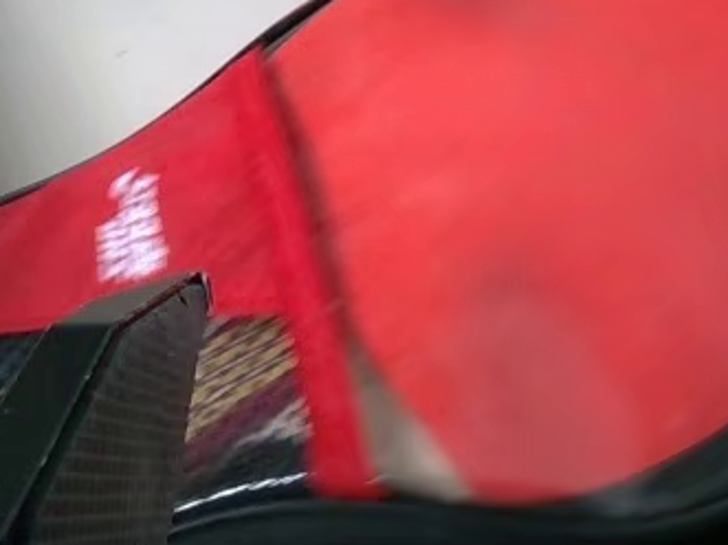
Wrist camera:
What is the distance between the camera and the spot at 102,526?

7.2 cm

How far back from the lens is the spot at 262,282?

19.1 cm

whether the spot at 190,321 is farther from the viewer than the spot at 60,521

yes

Estimate how far from the lens the spot at 148,372 is.

8.3 cm

From where this photo was taken, how far away is the spot at 130,427?

7.8 cm

From the camera, how far is the spot at 166,449?

8.9 cm

